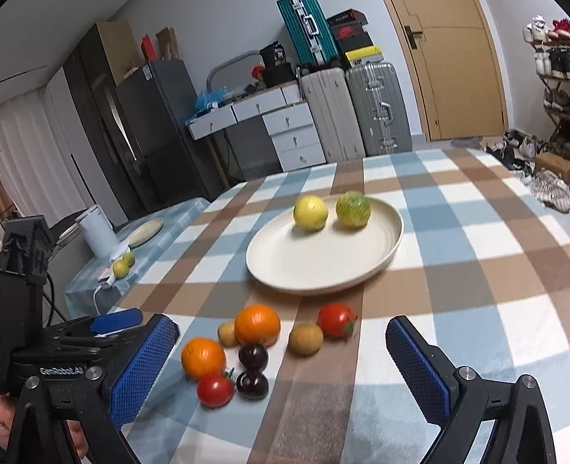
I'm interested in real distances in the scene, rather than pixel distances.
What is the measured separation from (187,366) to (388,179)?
442 millimetres

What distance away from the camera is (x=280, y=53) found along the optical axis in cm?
154.5

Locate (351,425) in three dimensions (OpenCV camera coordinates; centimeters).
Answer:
(4.7, 13.2, 13.6)

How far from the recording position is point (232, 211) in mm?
561

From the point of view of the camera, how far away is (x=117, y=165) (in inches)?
94.39

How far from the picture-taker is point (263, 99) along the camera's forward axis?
1.726 meters

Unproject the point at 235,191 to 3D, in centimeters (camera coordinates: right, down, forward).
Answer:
(-13.3, -11.0, 68.5)

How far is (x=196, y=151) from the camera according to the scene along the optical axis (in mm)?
2130

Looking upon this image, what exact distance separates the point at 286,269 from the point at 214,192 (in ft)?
7.033

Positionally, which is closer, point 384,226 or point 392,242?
point 392,242

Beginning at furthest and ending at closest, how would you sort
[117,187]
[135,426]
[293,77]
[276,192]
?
[117,187], [293,77], [276,192], [135,426]

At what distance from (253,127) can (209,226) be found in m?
2.028

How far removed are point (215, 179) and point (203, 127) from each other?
0.575 m

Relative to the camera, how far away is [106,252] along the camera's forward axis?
977mm

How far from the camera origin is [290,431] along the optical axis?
14.4cm

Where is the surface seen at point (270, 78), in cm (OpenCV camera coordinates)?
(-9.9, -115.8, 168.3)

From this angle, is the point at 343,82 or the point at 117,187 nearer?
the point at 343,82

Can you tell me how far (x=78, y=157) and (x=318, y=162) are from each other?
9.802 feet

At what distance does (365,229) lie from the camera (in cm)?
32.7

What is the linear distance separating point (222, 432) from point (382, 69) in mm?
1892

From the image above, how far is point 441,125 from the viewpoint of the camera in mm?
1932

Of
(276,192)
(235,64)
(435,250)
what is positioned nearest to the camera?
(435,250)
